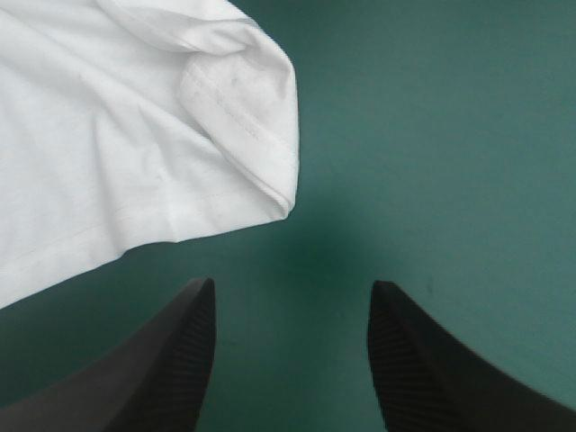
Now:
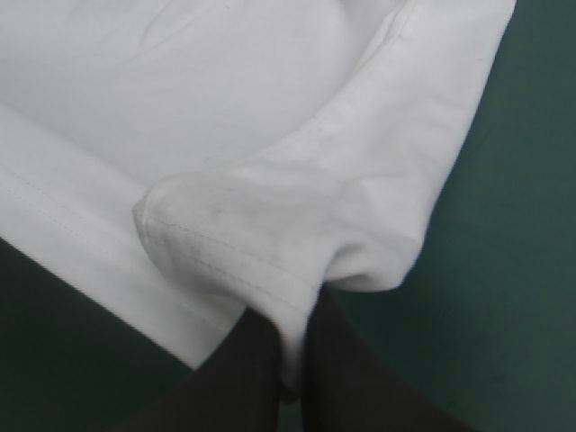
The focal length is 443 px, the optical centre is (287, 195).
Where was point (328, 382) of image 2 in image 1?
on the gripper
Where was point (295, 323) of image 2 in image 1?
moved
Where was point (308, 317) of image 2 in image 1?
on the gripper
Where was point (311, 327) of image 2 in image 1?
on the gripper
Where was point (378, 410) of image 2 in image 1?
on the gripper
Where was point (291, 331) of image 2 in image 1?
moved
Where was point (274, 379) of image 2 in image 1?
on the gripper
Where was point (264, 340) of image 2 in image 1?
on the gripper
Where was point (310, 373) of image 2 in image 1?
on the gripper
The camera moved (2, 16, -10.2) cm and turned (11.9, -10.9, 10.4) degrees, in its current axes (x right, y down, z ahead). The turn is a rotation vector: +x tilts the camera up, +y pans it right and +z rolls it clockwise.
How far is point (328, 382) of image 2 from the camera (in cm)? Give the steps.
Match in image 1: it moves with the camera, so can't triangulate
Depth ≈ 7.4 cm
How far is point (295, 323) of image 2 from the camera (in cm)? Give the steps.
Match in image 1: it moved, so can't triangulate
Depth ≈ 9.9 cm
